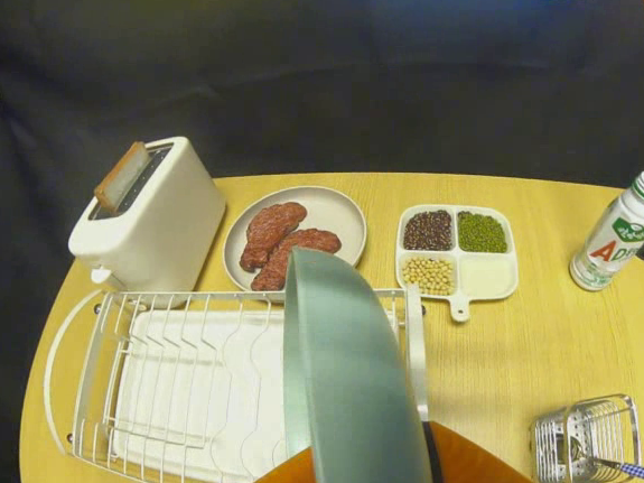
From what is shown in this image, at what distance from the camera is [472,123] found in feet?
1.910

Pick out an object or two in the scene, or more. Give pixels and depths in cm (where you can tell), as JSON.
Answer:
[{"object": "basket", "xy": [587, 440], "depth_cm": 23.4}, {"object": "rack", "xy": [175, 388], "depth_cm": 39.5}, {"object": "plate", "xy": [354, 427]}]

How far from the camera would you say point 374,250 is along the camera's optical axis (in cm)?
49.5

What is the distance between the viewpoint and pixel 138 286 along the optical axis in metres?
0.421

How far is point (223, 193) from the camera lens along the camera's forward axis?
64.1cm

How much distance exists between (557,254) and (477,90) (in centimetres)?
33.6

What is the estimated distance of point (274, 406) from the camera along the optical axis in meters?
0.362

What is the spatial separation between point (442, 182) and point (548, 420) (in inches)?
17.17

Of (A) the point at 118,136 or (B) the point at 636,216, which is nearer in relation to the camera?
(B) the point at 636,216

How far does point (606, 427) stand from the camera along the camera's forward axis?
0.234m

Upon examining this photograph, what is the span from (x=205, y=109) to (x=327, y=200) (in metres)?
0.321

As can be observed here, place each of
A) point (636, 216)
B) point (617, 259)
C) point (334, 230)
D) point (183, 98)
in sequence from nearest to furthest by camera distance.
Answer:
point (636, 216)
point (617, 259)
point (334, 230)
point (183, 98)

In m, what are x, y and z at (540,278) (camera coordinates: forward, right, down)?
(0.418, 0.284, 0.050)

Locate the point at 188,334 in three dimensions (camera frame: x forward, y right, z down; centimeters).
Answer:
(43.8, -17.6, 12.9)

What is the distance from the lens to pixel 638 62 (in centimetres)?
37.0

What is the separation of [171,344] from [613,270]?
564 millimetres

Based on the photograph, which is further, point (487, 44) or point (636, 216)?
point (487, 44)

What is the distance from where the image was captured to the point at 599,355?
1.059 ft
